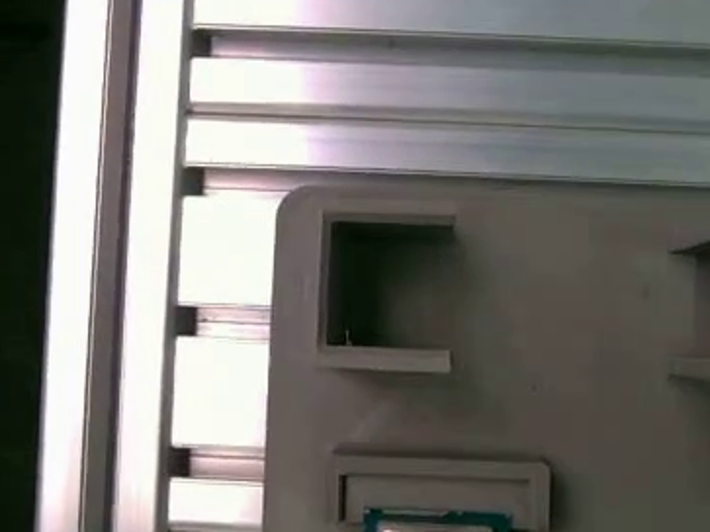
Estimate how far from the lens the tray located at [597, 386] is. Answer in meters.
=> Roughly 0.206m.
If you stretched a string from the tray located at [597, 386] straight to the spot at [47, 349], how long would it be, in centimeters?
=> They're about 15.5cm apart.
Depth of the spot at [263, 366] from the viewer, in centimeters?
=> Its depth is about 22.0cm.
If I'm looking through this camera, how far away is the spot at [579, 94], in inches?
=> The camera is 8.7in from the spot at [579, 94].
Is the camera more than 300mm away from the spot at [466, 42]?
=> No
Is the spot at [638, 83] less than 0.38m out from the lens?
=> Yes
